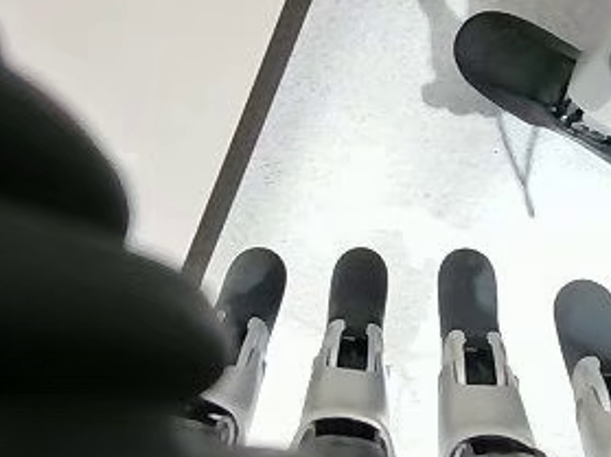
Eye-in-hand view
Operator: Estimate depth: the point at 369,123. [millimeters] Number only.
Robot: 556
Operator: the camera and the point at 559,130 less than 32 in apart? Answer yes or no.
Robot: Yes
